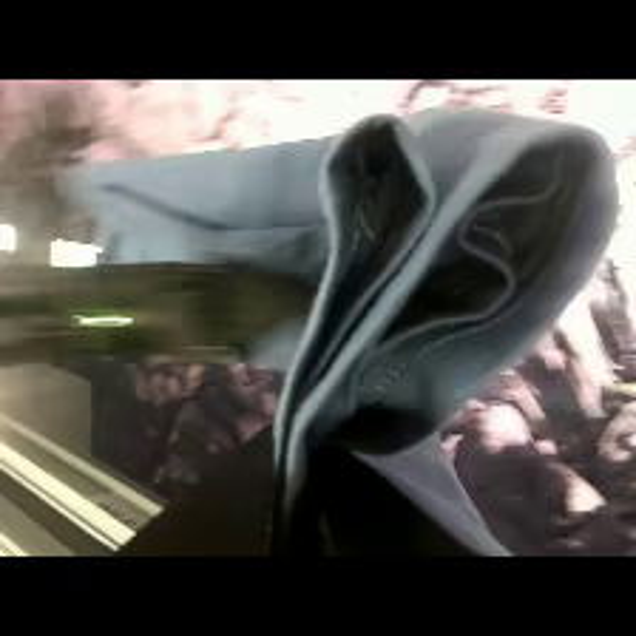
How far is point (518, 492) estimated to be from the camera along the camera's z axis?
387 mm

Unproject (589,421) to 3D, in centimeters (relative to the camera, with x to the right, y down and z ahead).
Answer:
(16.9, 3.7, 35.3)

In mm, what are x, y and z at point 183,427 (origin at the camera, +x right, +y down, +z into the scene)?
(-87, 69, 605)

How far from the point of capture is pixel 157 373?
24.56 inches

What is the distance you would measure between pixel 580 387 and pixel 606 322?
0.038 metres

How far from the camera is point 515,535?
39.2 cm

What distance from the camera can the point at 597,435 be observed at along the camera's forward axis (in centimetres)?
35.1

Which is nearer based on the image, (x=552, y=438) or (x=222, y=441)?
(x=552, y=438)

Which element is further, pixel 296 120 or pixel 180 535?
pixel 296 120

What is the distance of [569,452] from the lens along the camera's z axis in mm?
363

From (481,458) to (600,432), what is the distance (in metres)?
0.073

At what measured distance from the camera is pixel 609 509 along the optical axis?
0.353m

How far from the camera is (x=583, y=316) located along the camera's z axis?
1.139 feet

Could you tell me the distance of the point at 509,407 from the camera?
38.3 cm

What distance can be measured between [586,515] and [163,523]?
30.9 cm

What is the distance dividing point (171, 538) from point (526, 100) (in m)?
0.324

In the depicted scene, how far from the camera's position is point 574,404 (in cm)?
35.7

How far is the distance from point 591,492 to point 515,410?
59mm

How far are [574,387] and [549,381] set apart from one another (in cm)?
1.4

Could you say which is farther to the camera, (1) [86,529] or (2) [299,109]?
(1) [86,529]

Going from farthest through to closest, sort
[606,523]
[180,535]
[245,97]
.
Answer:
1. [245,97]
2. [606,523]
3. [180,535]

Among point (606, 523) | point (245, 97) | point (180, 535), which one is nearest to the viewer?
point (180, 535)

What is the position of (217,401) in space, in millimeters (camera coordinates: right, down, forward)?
(-51, 42, 565)
